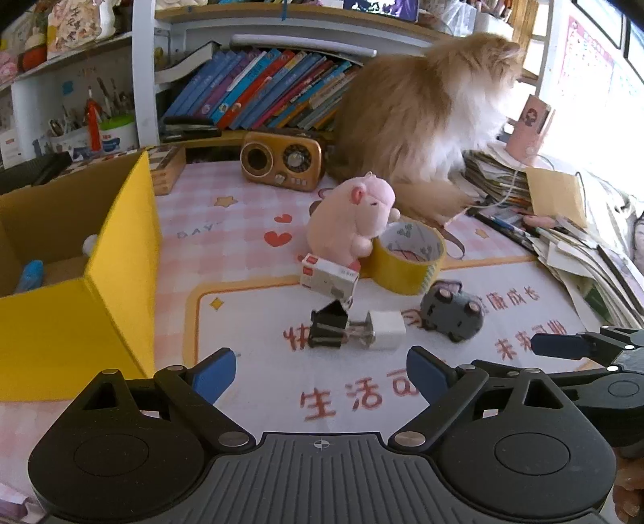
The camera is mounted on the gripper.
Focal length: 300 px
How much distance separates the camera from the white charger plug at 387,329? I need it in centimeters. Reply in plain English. The camera sees the white charger plug at 387,329 at a depth of 23.4 centimeters.
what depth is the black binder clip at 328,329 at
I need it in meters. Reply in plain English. The estimated depth of the black binder clip at 328,329 from the camera is 0.229 meters.
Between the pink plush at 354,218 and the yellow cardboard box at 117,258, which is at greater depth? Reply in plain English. Between the pink plush at 354,218 and the yellow cardboard box at 117,258, the object deeper in the scene is the pink plush.
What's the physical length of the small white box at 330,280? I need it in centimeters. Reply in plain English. Taking its longest dimension, the small white box at 330,280 measures about 5.2 centimeters.
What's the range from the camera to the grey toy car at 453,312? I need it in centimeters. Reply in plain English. The grey toy car at 453,312 appears at a camera distance of 24.9 centimeters.
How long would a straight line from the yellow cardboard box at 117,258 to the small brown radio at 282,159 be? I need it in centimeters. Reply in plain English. The real-world distance between the yellow cardboard box at 117,258 and the small brown radio at 282,159 is approximately 31.8 centimeters.
